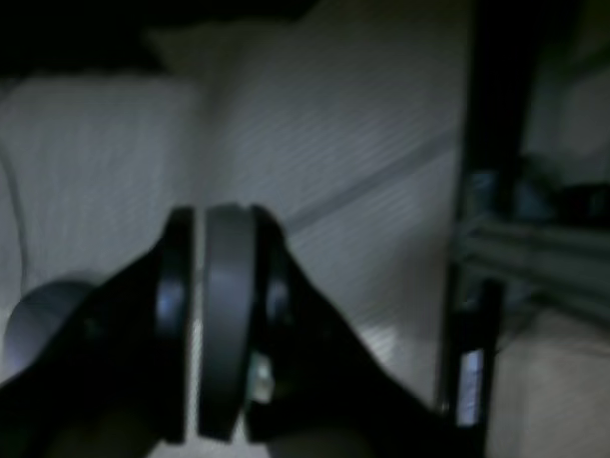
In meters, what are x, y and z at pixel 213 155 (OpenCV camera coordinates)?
(-0.064, -0.050, 0.373)

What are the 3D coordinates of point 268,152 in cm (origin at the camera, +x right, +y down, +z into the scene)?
(-2.6, -5.1, 37.1)

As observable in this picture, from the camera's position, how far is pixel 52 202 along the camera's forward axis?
1.260 ft

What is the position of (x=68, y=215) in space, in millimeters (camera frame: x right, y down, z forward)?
(-176, -11, 384)

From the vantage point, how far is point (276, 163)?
0.37 metres

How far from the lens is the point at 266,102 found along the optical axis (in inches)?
14.44

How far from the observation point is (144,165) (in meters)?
0.38

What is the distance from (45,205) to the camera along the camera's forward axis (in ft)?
1.26

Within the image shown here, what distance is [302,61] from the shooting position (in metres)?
0.36

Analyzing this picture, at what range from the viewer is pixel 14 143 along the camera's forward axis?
381mm

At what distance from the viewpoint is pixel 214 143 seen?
14.63 inches

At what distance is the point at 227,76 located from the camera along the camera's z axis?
366mm
